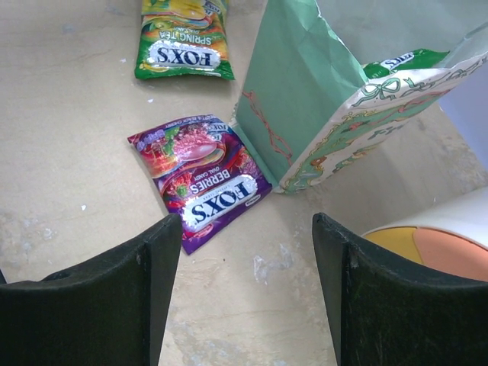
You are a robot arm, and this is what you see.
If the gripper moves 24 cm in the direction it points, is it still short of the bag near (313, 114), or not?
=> No.
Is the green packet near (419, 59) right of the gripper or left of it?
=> Right.
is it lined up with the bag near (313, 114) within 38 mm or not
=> No.
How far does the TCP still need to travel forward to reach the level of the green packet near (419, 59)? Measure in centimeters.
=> Around 17.2 cm.
